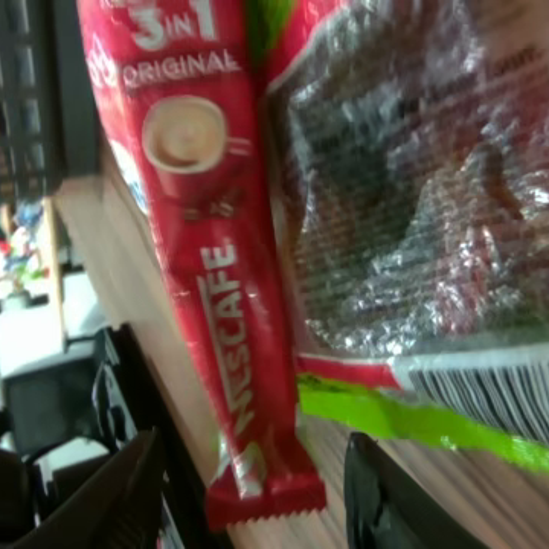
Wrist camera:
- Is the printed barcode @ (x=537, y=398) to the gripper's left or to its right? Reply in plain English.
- To reach the printed barcode @ (x=537, y=398), the hand has to go right.
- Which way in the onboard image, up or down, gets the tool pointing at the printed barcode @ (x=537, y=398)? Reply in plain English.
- In image space, the end effector points at the printed barcode @ (x=537, y=398) after moving up.
